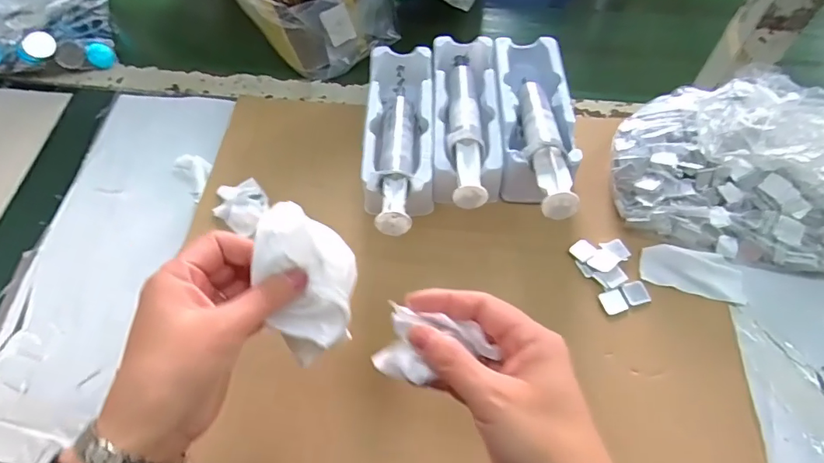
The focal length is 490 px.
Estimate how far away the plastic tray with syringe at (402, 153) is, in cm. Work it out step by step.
Opposite edges: (390, 48), (391, 236)
Physical size ≈ 19.1 cm
Size in the image = √((391 − 390)² + (236 − 48)²) = 188 px
Distance = focal length × physical size / size in the image = 490 × 19.1 / 188 = 49.8 cm
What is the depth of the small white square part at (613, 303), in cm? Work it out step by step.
Opposite edges: (606, 291), (618, 314)
Physical size ≈ 2.3 cm
Size in the image = √((618 − 606)² + (314 − 291)²) = 26 px
Distance = focal length × physical size / size in the image = 490 × 2.3 / 26 = 43.3 cm
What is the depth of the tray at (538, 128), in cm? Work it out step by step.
Opposite edges: (541, 37), (549, 218)
Physical size ≈ 18.2 cm
Size in the image = √((549 − 541)² + (218 − 37)²) = 181 px
Distance = focal length × physical size / size in the image = 490 × 18.2 / 181 = 49.3 cm
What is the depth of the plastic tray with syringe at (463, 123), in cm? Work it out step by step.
Opposite edges: (469, 42), (468, 208)
Physical size ≈ 17.3 cm
Size in the image = √((469 − 468)² + (208 − 42)²) = 166 px
Distance = focal length × physical size / size in the image = 490 × 17.3 / 166 = 51.1 cm
